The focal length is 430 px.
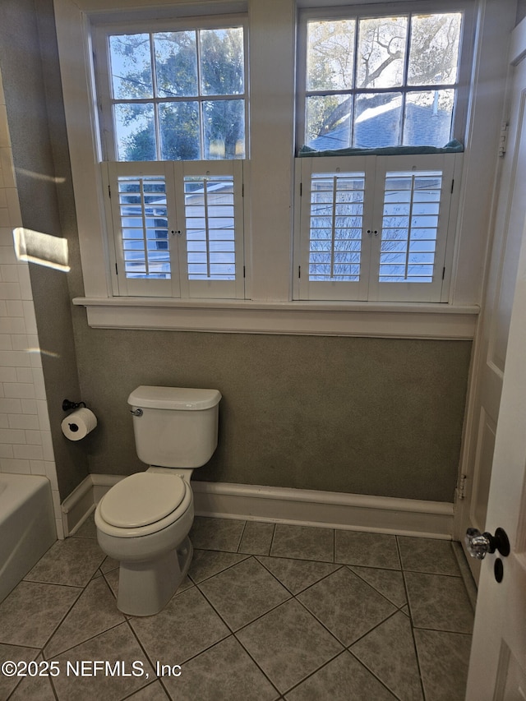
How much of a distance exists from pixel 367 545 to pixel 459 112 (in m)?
1.97

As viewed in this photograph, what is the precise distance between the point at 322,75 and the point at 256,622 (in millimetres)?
2254

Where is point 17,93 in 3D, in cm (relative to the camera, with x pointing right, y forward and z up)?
(-98, 170, 103)

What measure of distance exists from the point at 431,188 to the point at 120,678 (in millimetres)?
2179

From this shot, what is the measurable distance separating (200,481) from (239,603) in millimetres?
653

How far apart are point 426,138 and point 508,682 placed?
1832 millimetres

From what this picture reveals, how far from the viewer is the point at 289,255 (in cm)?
191

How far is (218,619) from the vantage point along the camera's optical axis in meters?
1.67

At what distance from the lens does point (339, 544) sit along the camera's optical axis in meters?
2.07

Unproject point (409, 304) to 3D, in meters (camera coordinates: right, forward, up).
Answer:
(0.64, 1.87, 0.20)

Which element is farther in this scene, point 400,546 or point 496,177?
point 400,546

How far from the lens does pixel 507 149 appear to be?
159 centimetres

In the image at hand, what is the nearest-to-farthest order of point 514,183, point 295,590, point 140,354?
point 514,183 < point 295,590 < point 140,354

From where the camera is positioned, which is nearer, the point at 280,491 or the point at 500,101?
the point at 500,101

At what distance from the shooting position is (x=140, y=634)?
161cm

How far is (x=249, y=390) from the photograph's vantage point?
2.10 meters

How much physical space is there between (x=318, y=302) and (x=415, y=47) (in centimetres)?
110

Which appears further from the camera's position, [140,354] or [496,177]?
[140,354]

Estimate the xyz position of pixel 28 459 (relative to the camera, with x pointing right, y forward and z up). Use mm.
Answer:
(-1129, 2051, -526)

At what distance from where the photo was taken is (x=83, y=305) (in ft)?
6.87

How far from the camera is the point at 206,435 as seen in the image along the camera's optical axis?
1.99 meters

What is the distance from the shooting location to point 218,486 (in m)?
2.23

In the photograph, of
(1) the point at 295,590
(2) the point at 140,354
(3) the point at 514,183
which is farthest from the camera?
(2) the point at 140,354
